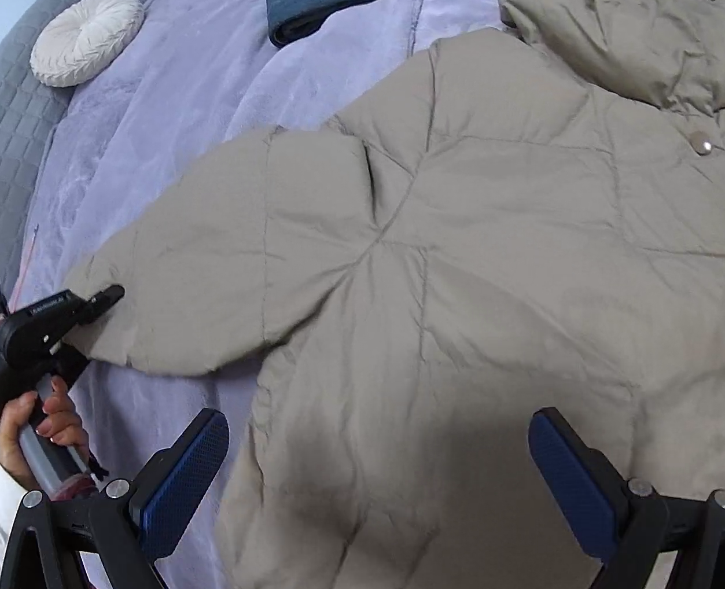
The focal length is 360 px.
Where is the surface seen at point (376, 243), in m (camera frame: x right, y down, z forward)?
(0.007, -0.027, 0.191)

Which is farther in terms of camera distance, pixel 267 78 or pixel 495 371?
pixel 267 78

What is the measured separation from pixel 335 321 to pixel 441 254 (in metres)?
0.064

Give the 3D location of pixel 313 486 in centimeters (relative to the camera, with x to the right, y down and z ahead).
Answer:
(-2.6, 10.1, 16.8)

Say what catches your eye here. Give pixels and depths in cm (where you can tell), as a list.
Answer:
- round white cushion [85,40]
- lavender bedspread [166,107]: 38.3 cm
- beige puffer jacket [502,262]: 16.4 cm

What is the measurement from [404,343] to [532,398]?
0.066 meters

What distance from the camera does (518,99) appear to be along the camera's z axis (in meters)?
0.183

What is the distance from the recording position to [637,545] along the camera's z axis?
3.9 centimetres

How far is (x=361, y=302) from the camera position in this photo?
184 millimetres

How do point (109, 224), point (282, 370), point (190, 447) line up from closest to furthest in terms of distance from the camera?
1. point (190, 447)
2. point (282, 370)
3. point (109, 224)

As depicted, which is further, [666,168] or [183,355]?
[183,355]

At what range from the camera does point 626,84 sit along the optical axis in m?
0.152

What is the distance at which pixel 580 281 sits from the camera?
146 millimetres

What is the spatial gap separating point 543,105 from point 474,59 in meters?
0.055

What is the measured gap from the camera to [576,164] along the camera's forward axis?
0.542ft

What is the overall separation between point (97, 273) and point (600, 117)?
46.4 centimetres

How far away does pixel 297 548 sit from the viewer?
0.162m

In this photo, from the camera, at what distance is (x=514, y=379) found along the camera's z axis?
0.474 feet
